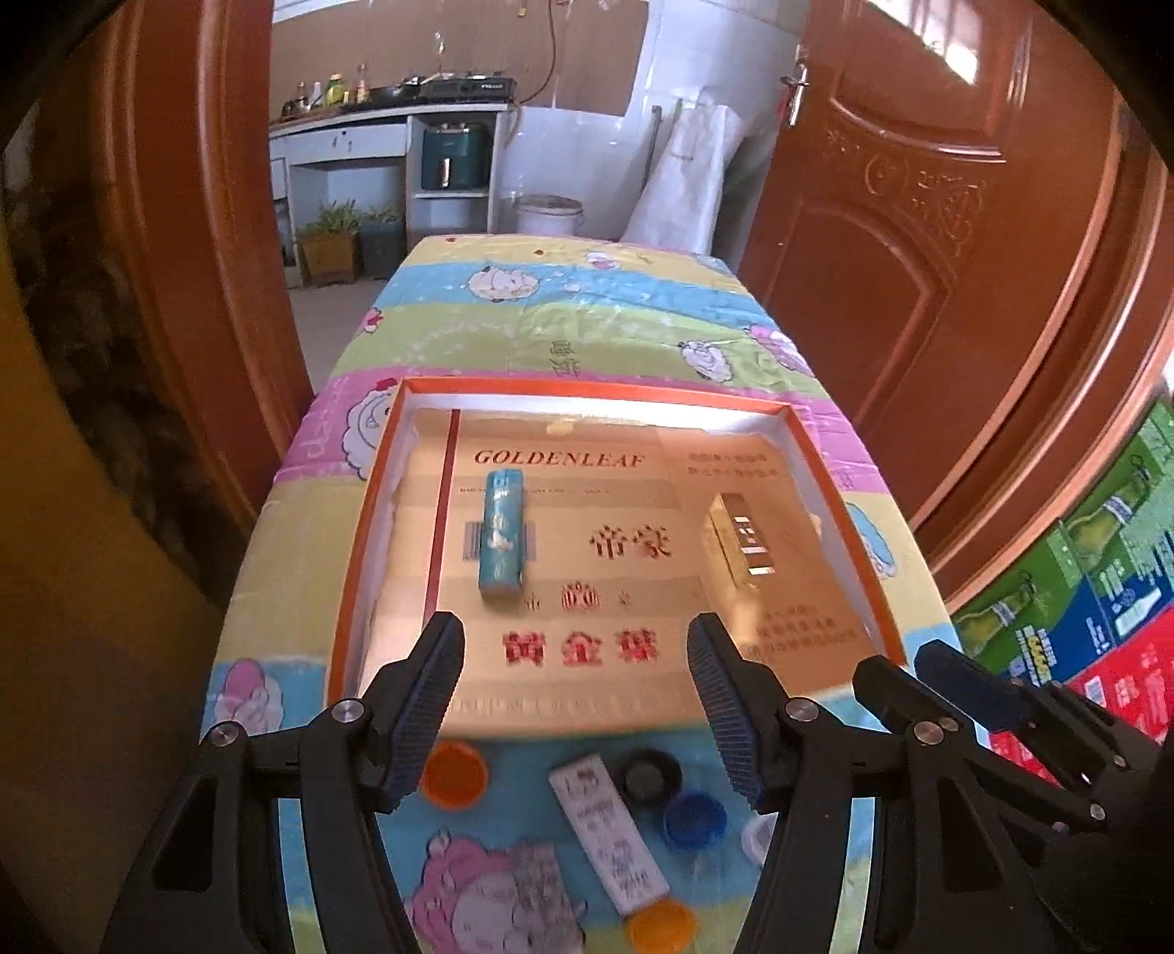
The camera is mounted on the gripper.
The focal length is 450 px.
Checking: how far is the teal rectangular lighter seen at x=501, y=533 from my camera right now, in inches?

9.5 in.

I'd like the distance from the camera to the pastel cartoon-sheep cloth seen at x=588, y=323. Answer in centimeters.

43.3 cm.

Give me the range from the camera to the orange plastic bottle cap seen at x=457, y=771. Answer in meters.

0.166 m.

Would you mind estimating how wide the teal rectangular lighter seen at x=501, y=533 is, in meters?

0.025 m.

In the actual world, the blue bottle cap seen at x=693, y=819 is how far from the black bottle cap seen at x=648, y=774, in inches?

1.3 in.

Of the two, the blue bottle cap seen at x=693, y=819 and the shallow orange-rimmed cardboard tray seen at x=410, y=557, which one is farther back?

The shallow orange-rimmed cardboard tray.

